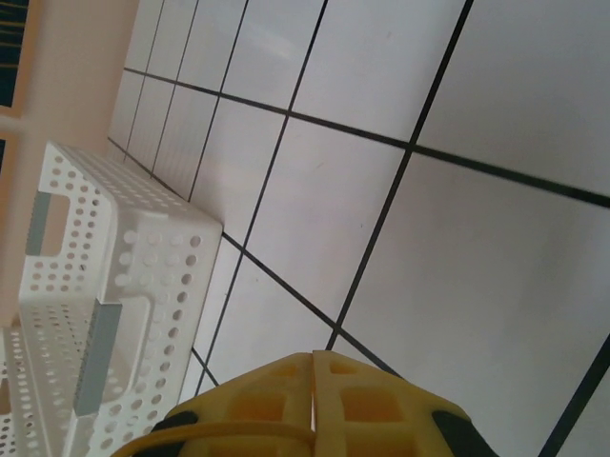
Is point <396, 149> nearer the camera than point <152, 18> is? Yes.
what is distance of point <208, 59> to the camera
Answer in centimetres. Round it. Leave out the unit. 34
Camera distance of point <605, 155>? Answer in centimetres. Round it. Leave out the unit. 12
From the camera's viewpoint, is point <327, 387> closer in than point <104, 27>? Yes.
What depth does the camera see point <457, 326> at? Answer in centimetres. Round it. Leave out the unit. 15
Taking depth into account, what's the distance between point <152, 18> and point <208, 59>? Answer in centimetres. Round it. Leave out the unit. 19
